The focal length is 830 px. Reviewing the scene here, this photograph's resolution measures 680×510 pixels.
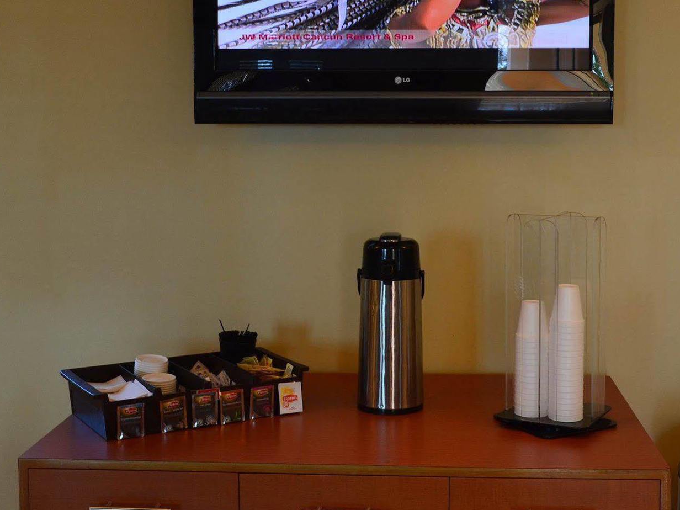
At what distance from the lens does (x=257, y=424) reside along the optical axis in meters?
1.88

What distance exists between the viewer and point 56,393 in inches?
92.6

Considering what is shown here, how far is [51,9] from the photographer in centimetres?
223

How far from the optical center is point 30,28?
2245mm

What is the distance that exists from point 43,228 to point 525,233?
129 cm

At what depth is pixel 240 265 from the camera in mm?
2274

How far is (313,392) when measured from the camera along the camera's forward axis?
2101 mm

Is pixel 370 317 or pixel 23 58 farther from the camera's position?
pixel 23 58

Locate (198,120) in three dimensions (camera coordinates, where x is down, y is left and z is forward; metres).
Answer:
(-0.34, 0.36, 2.10)

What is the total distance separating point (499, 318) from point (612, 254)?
0.34m

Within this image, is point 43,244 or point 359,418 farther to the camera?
point 43,244

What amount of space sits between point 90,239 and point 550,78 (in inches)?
50.8

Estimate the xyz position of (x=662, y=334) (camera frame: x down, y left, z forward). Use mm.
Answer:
(210, -849, 2174)

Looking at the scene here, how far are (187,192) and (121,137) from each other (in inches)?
9.2

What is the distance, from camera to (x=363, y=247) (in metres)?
2.12

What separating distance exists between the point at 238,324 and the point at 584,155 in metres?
1.03

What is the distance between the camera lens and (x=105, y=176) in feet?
7.45

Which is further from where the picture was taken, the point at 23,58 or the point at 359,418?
the point at 23,58

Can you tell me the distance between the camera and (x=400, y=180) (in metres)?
2.21

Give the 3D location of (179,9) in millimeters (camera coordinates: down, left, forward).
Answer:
(-652, 426, 2197)

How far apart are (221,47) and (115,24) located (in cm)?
35
